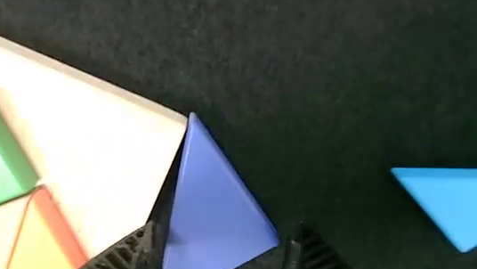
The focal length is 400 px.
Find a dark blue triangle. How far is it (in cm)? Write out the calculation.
Location: (210, 212)
Edge pixels: (172, 210), (274, 229)
Apparent span = sqrt((274 - 172)^2 + (229 - 210)^2) = 104 px
Real span: about 3.4 cm
Depth = focal length * real span / apparent span = 400 * 3.4 / 104 = 13.1 cm
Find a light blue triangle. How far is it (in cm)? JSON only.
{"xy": [441, 204], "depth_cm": 11.9}
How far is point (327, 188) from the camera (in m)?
0.128
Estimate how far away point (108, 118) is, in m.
0.118
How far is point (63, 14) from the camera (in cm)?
10.9
